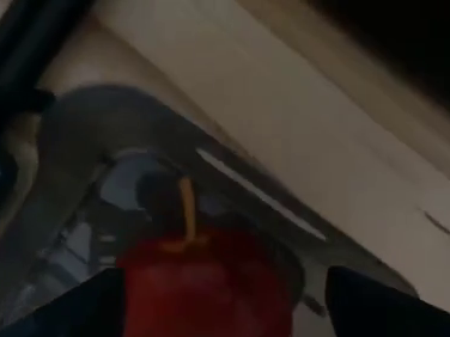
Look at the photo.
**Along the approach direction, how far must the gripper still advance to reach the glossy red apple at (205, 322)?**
Approximately 1.6 cm.

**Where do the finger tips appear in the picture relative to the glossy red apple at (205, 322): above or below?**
Above.

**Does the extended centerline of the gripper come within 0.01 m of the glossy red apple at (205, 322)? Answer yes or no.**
No.

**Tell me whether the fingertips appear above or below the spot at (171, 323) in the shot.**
Above.

